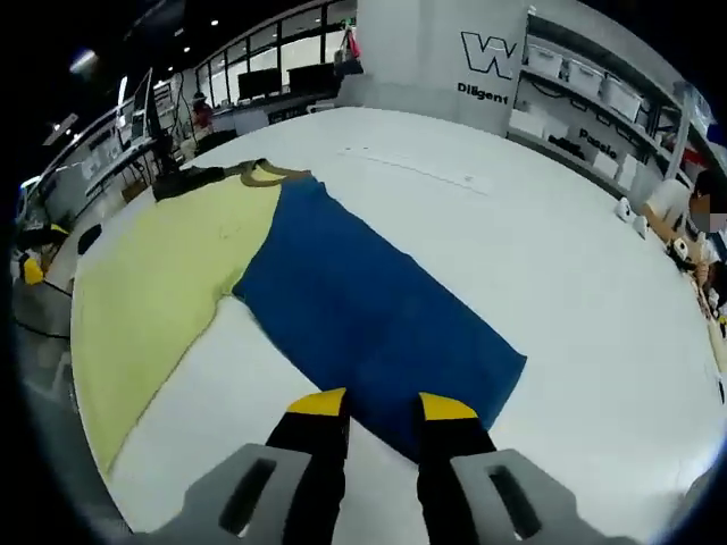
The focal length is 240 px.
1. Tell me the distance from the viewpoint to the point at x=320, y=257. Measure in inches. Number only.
7.8
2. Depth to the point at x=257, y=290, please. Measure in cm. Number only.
17.2
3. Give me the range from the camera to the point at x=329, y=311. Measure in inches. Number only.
6.5
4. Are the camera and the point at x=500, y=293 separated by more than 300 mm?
no
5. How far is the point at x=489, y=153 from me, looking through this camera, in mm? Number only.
476
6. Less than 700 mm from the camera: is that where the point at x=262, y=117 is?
no
